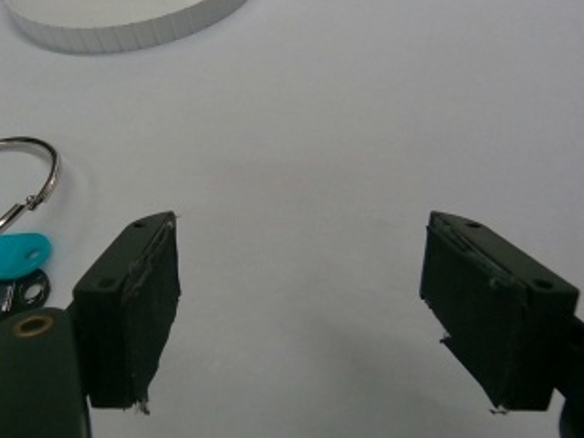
- Along the viewing direction, how far away is pixel column 342, row 317?
A: 7 centimeters
B: 14 centimeters
C: 30 centimeters
- B
- How much distance separates the camera from pixel column 25, row 256?
A: 10 centimeters
B: 15 centimeters
- B
- How much farther from the viewer is pixel column 249, row 230 than pixel column 336, row 402?
A: 3 centimeters
B: 2 centimeters
- A
- Is it more than 6.8 centimeters from the camera to pixel column 347, row 342?
A: No
B: Yes
- B
- Guess how far pixel column 418, row 279 is from the lens.
A: 6 centimeters
B: 3 centimeters
C: 9 centimeters
D: 15 centimeters
- D
- Is the camera more than 4 centimeters away from pixel column 581, row 412?
A: No
B: Yes
- B
